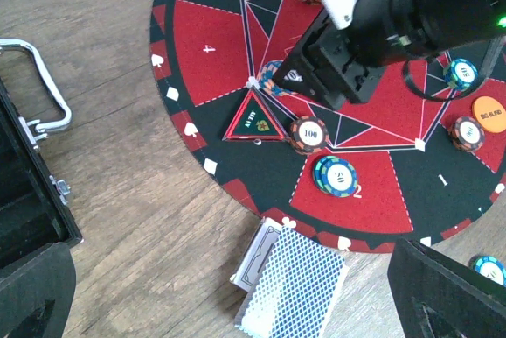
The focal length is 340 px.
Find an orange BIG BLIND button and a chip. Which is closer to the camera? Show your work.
Orange BIG BLIND button: pixel (489, 112), depth ≈ 42.6 cm
Chip: pixel (308, 134), depth ≈ 35.3 cm
Compare the depths: 35.3 < 42.6
Closer to the camera: chip
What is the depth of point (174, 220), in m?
0.313
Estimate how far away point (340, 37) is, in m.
0.262
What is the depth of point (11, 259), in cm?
26.8
